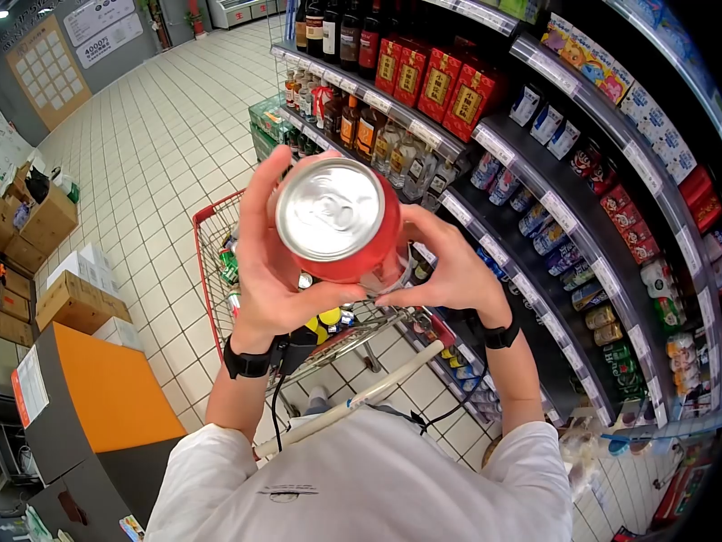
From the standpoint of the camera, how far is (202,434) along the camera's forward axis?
269 mm

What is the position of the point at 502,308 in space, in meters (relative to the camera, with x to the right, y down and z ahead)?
(0.162, 0.042, 0.287)

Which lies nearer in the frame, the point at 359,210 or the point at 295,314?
the point at 359,210

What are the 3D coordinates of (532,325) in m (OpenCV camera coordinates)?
(0.707, 0.216, 0.968)

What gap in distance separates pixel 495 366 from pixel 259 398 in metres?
0.330

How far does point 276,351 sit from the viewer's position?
287 millimetres

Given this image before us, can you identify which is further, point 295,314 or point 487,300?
point 487,300

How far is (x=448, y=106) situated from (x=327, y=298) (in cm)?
60.8

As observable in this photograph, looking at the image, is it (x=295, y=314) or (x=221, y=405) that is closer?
(x=295, y=314)

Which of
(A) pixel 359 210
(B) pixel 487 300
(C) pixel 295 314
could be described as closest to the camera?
(A) pixel 359 210

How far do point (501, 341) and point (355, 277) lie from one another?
0.230 meters

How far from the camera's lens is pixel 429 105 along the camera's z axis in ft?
1.973

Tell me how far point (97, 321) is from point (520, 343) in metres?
1.777

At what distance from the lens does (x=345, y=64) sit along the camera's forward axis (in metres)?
0.689

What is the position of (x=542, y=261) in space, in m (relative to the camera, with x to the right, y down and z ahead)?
(0.522, -0.026, 0.676)

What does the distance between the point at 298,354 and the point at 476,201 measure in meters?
0.710

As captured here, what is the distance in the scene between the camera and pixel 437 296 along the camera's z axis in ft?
0.886

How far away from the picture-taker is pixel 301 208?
0.473 feet

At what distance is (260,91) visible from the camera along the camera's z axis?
229.2 centimetres

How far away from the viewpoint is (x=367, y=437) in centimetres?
37.1

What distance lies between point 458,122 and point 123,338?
5.952 feet

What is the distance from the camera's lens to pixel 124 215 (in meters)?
1.598

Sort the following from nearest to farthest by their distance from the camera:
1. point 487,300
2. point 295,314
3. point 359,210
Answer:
point 359,210 → point 295,314 → point 487,300
